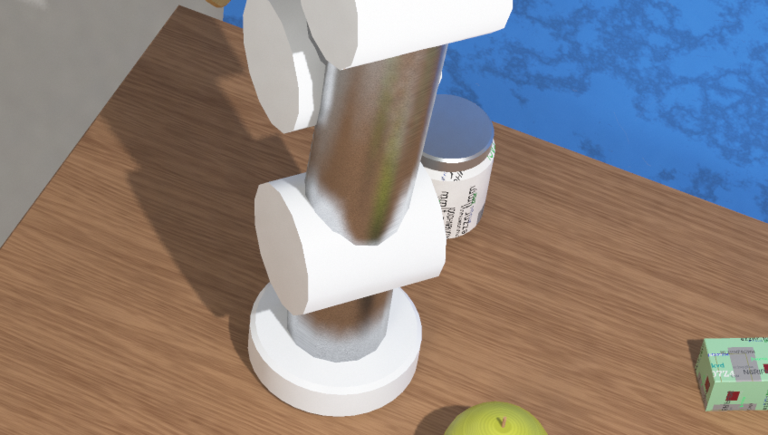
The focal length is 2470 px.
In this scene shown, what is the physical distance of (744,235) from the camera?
206.0 cm

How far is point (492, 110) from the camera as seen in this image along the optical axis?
2297mm

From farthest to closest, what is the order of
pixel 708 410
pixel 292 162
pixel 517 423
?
pixel 292 162 → pixel 708 410 → pixel 517 423

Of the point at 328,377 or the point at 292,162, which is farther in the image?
the point at 292,162

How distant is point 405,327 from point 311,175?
0.668 ft

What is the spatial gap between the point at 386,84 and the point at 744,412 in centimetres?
47.3

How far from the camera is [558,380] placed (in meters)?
1.935

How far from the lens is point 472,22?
1594mm

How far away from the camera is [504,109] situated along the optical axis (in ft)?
7.514

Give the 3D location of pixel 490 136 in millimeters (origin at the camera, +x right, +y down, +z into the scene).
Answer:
(85, -65, 1972)

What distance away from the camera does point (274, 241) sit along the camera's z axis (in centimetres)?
181.6

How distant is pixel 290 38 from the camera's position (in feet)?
5.541

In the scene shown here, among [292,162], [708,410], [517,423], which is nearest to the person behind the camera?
[517,423]

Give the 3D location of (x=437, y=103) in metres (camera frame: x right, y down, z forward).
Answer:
(0.043, -0.092, 1.991)

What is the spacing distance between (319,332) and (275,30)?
0.265m

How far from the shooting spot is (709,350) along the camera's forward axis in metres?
1.922

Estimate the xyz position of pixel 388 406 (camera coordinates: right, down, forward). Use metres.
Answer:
(0.004, 0.145, 1.901)

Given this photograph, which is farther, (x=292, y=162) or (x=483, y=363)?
(x=292, y=162)

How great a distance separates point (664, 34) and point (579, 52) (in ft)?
0.291

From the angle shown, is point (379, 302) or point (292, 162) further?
point (292, 162)

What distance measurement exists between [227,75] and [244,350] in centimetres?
30.3

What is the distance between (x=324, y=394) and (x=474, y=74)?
19.91 inches

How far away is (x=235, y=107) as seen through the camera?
2.100m
